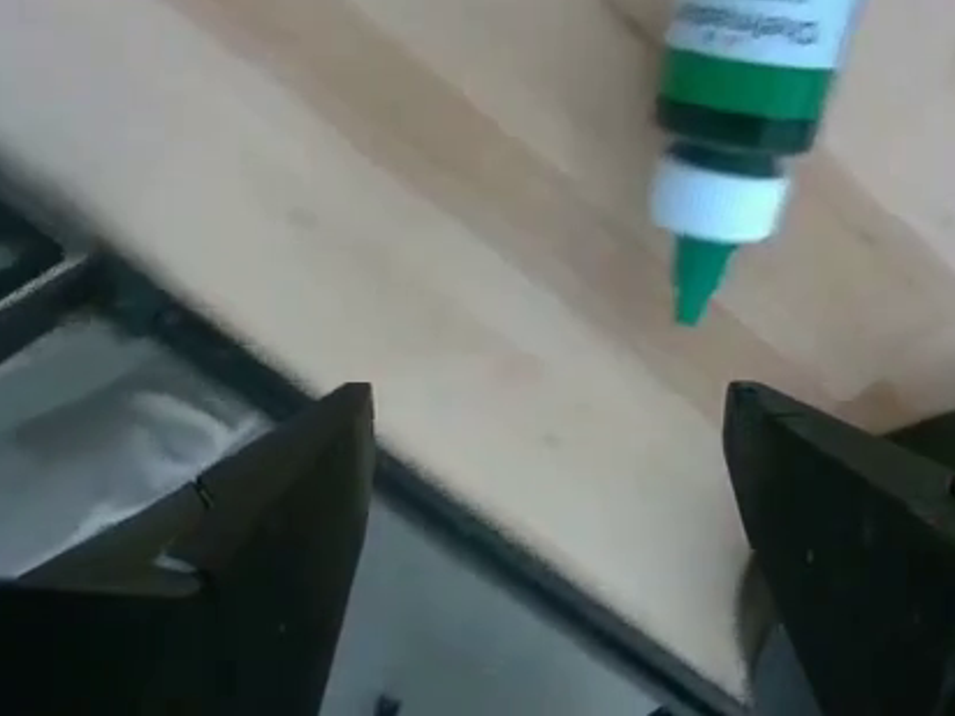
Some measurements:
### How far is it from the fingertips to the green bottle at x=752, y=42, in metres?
0.078

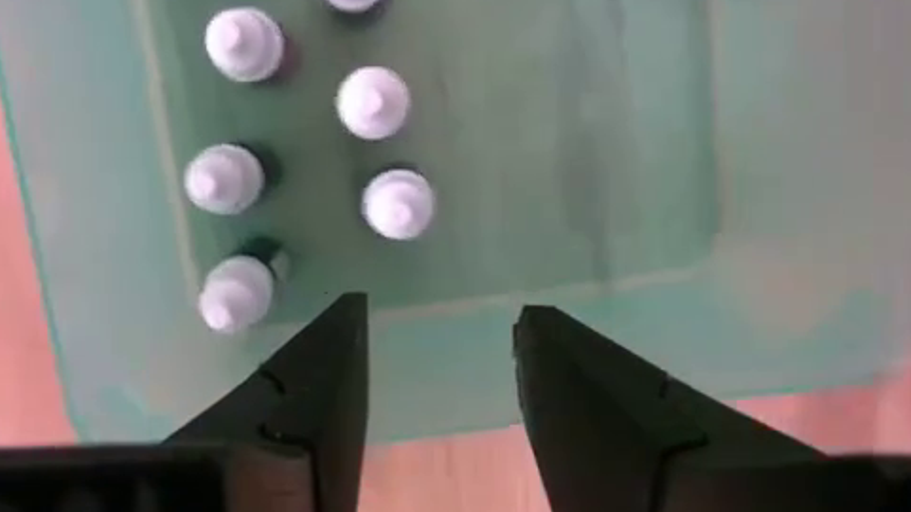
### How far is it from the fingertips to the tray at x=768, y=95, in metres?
0.141

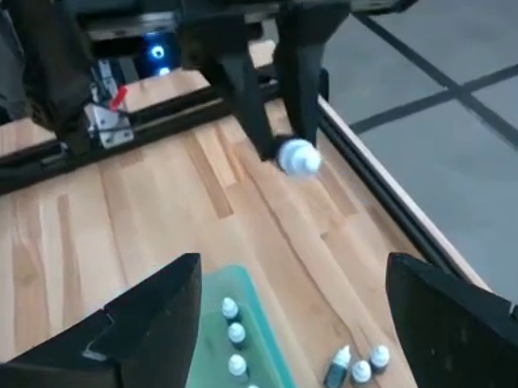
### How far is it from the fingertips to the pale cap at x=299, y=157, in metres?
0.094

